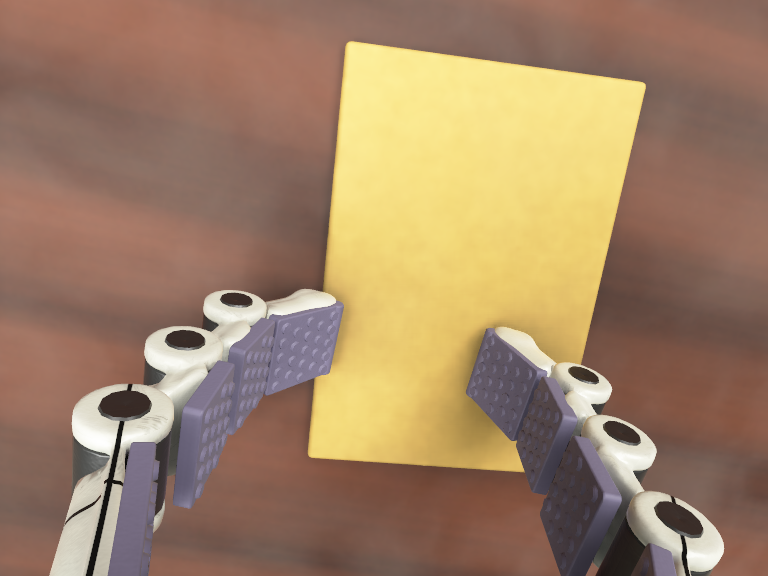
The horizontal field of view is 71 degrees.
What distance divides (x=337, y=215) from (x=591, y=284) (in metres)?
0.076

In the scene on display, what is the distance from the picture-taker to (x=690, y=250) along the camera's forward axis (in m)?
0.158

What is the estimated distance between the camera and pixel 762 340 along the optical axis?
16.8 centimetres

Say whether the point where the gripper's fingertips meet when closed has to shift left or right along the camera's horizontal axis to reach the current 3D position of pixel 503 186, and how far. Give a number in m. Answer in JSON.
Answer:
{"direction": "right", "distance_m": 0.029}

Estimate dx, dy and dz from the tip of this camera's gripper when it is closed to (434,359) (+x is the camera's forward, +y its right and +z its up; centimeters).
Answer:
(1.1, 1.1, -0.2)

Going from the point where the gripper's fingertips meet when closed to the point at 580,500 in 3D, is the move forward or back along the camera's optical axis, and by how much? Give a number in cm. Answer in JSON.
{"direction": "back", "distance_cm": 4.6}

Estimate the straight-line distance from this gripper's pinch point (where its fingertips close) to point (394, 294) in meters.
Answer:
0.018

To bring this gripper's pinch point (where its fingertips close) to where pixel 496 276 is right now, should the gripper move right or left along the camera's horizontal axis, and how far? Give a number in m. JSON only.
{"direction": "right", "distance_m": 0.028}

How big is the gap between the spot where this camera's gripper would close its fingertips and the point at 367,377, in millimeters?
16

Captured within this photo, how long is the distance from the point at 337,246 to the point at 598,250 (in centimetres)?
7.4

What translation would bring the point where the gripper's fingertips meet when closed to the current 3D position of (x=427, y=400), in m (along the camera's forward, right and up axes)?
(0.014, 0.009, -0.015)

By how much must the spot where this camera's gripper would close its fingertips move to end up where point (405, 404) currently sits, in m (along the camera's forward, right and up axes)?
(0.014, 0.002, -0.016)

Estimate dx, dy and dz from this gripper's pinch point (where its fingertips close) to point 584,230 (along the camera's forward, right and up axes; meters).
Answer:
(0.003, 0.052, 0.036)

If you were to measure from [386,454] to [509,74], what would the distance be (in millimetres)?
115

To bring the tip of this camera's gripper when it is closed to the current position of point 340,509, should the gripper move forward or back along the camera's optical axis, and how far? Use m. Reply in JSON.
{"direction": "forward", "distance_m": 0.026}

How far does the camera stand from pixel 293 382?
143 mm

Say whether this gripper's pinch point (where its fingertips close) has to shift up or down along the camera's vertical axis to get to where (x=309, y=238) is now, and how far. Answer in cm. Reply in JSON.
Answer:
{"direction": "up", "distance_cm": 3.3}

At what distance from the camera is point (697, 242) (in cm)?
15.7

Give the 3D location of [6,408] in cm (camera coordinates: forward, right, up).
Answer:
(15.8, -11.1, -3.5)

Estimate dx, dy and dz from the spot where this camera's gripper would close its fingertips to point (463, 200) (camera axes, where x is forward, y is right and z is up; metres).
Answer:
(-0.002, 0.018, 0.043)
